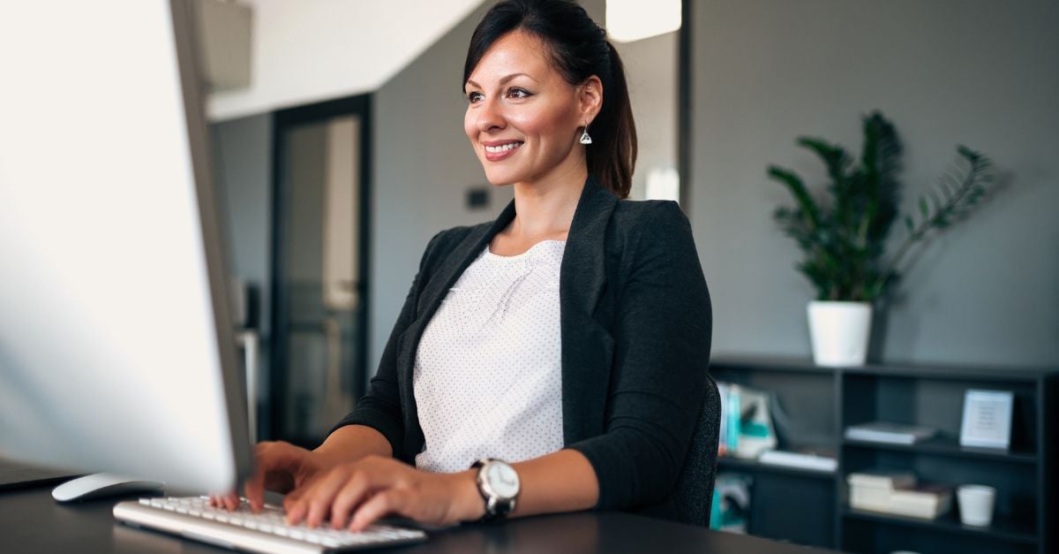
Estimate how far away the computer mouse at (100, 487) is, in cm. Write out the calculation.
Opposite edges: (51, 496), (161, 483)
Physical size ≈ 11.5 cm
Size in the image = √((161 - 51)² + (496 - 483)²) = 111 px
Focal length ≈ 900 px
Distance = focal length · physical size / size in the image = 900 · 11.5 / 111 = 93.2 cm
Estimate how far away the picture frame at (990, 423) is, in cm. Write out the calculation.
Opposite edges: (986, 389), (986, 449)
Physical size ≈ 19.6 cm
Size in the image = 449 - 389 = 60 px
Distance = focal length · physical size / size in the image = 900 · 19.6 / 60 = 294.0 cm
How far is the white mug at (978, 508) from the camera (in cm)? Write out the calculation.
Opposite edges: (976, 484), (976, 527)
Physical size ≈ 14.0 cm
Size in the image = 527 - 484 = 43 px
Distance = focal length · physical size / size in the image = 900 · 14.0 / 43 = 293.0 cm
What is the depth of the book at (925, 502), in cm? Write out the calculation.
Opposite edges: (889, 501), (952, 501)
Physical size ≈ 20.9 cm
Size in the image = 952 - 889 = 63 px
Distance = focal length · physical size / size in the image = 900 · 20.9 / 63 = 298.6 cm
